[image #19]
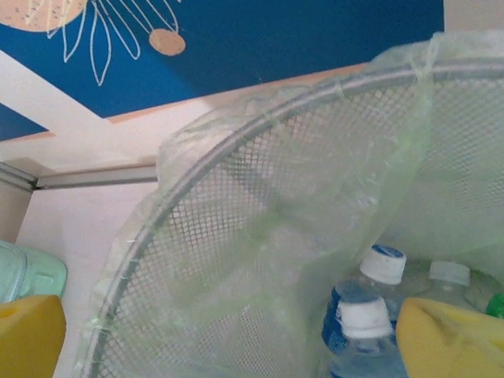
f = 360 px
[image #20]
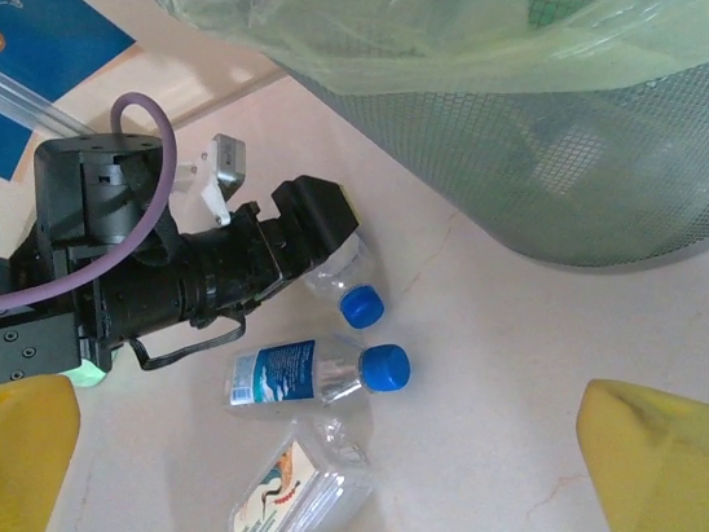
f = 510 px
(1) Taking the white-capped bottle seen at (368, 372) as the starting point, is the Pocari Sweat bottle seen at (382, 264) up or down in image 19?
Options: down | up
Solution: up
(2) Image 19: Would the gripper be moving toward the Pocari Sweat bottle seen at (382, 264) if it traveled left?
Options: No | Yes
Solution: No
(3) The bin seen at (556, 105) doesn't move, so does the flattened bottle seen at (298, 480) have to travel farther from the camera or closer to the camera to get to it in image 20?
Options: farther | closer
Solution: closer
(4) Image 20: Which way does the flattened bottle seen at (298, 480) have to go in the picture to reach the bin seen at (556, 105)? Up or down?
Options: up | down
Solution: up
